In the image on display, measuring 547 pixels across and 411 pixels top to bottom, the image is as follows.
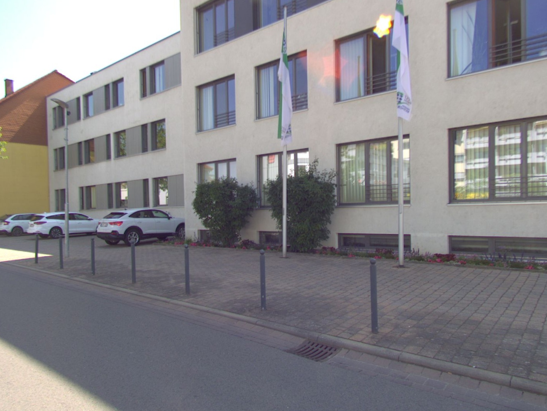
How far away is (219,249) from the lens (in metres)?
13.6

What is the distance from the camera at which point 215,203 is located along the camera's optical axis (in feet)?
43.8

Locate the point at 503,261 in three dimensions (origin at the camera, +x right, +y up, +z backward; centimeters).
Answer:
(514, -121, -878)

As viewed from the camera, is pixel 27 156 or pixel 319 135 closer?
pixel 319 135

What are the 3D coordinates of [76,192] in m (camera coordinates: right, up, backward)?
(-15.02, 0.93, -28.76)

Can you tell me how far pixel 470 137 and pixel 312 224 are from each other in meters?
4.79

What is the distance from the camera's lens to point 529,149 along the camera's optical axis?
960 cm

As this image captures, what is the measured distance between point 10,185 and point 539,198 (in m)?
33.8

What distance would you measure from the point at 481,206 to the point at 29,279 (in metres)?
11.2

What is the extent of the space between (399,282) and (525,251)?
13.9 feet

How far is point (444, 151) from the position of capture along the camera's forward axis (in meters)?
10.5

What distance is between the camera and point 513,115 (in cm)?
953

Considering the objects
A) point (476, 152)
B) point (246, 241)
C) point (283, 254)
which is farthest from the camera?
point (246, 241)

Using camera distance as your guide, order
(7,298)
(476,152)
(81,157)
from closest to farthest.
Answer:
(7,298) → (476,152) → (81,157)

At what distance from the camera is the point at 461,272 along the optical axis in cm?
818

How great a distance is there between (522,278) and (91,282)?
882 centimetres

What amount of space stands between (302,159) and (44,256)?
9.75 meters

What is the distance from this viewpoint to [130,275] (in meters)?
9.09

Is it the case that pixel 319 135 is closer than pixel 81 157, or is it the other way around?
pixel 319 135

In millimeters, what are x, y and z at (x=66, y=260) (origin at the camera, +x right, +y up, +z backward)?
(-6779, -1737, -12316)

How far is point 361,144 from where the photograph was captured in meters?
12.5

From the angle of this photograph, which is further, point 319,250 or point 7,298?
point 319,250

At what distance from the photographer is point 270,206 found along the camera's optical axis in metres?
14.3
